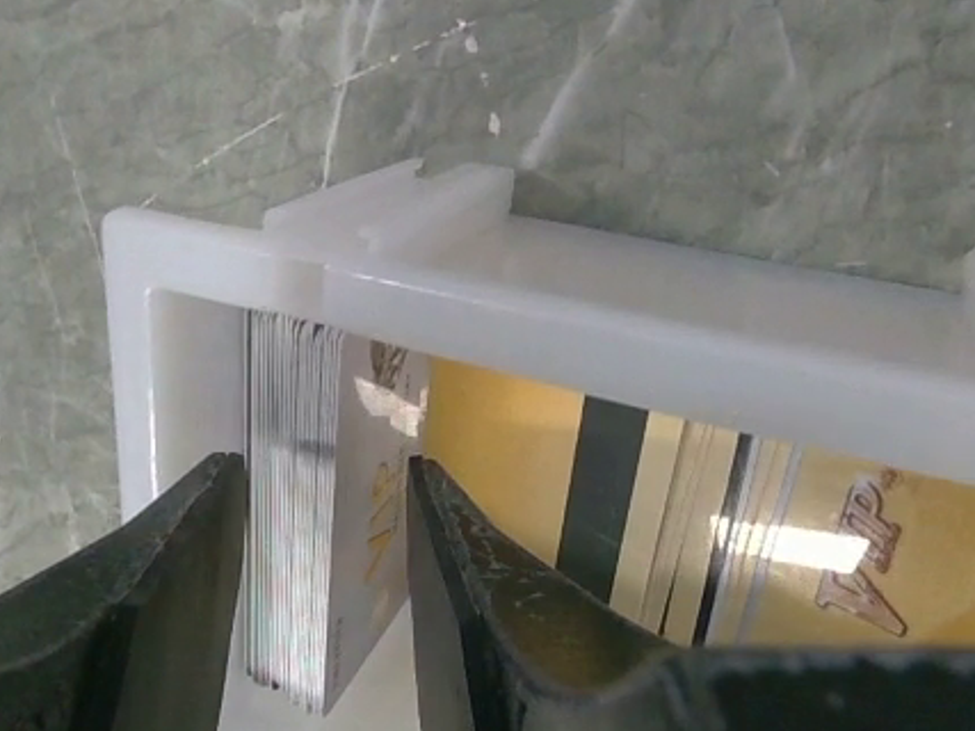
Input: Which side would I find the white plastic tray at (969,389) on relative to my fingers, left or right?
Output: Right, as far as I can tell.
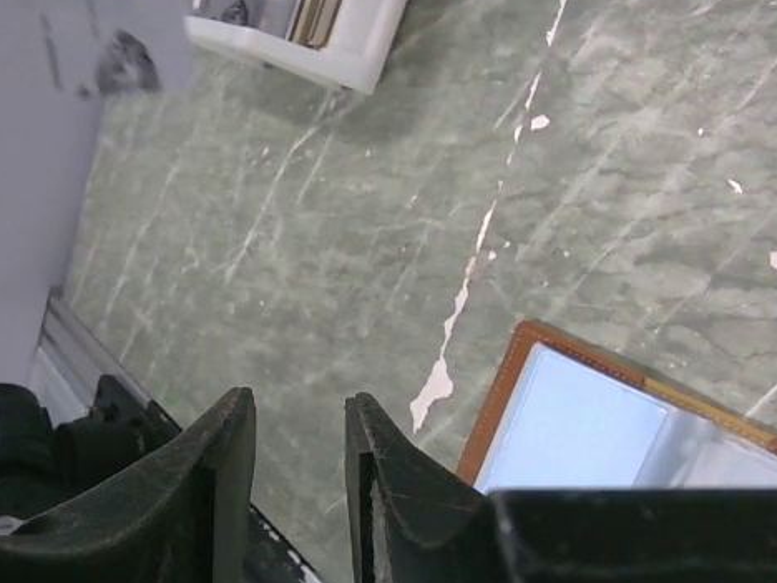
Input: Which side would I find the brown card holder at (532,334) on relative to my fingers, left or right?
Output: Right, as far as I can tell.
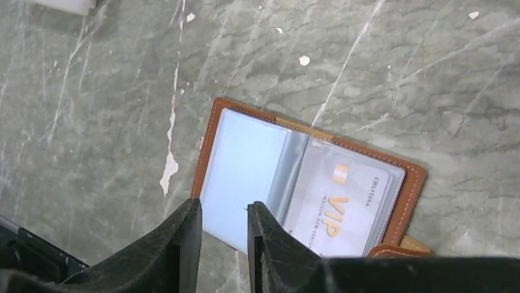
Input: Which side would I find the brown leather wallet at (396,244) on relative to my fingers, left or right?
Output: Right, as far as I can tell.
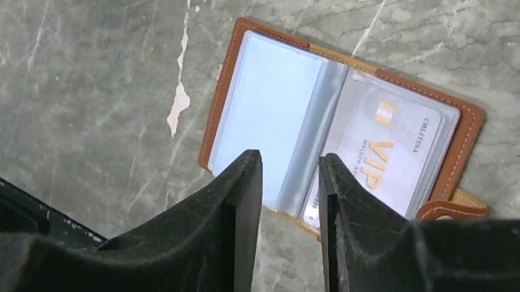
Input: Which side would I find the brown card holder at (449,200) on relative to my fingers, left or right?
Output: Right, as far as I can tell.
